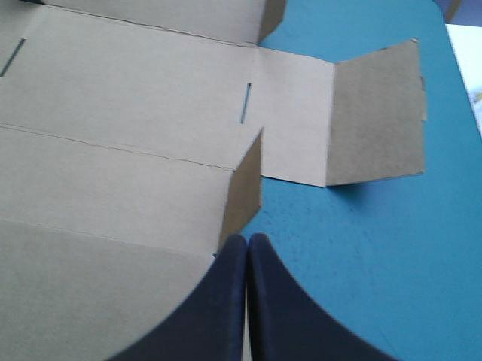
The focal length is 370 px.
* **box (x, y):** (113, 98)
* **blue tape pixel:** No blue tape in view
